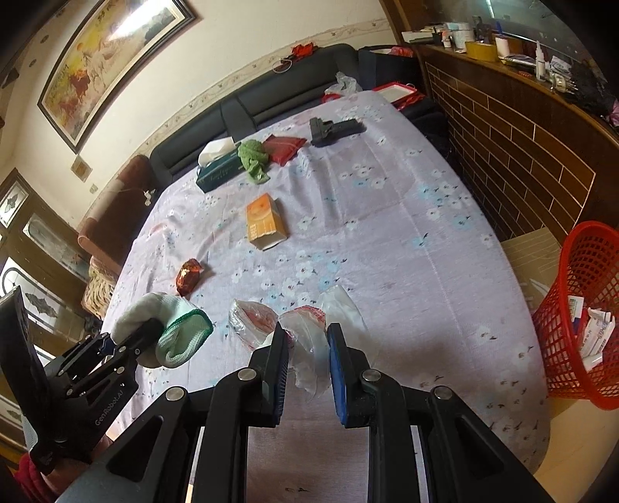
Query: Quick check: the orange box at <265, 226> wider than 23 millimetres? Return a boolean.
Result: true
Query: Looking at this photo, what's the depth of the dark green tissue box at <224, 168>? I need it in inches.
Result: roughly 20.9 inches
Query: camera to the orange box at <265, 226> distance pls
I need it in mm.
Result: roughly 346 millimetres
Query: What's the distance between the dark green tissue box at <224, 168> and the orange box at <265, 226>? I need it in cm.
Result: roughly 29.6 centimetres
